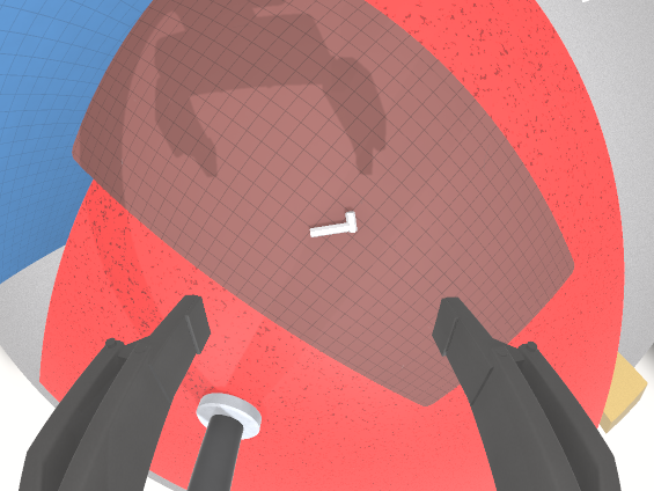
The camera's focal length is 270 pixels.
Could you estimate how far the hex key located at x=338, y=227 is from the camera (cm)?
Relative to the camera, the hex key located at x=338, y=227 sits at a depth of 21.1 cm.
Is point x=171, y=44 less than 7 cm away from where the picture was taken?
no
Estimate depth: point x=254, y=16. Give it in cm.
The z-distance from the camera to point x=254, y=16 is 15.6 cm.
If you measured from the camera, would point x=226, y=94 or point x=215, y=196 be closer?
Of point x=215, y=196 and point x=226, y=94, the one nearer the lens is point x=226, y=94.
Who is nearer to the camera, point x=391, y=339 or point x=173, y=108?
Of point x=391, y=339 and point x=173, y=108, the one in front from the camera's view is point x=173, y=108.
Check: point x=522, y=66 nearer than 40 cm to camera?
yes
